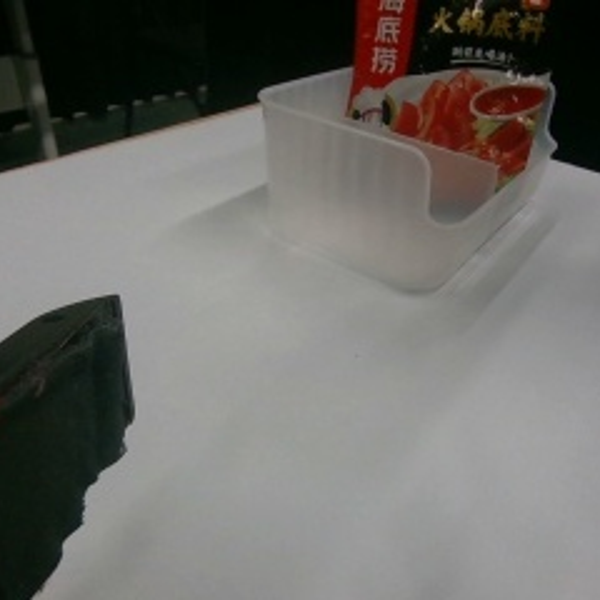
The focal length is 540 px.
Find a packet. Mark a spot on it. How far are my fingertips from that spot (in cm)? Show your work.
Where the fingertips would meet: at (391, 336), depth: about 11.4 cm
Packet: at (448, 61), depth: about 38.0 cm
Ahead = object depth - fingertip depth = 38.0 - 11.4 = 26.6 cm
Right of the fingertips: about 6.3 cm
Down from the fingertips: about -17.6 cm
Distance = sqrt(ahead^2 + right^2 + down^2) = sqrt(26.6^2 + 6.3^2 + (-17.6)^2) = 32.5 cm
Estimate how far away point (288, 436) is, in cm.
23.7
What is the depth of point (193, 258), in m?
0.345
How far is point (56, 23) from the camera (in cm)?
210.7
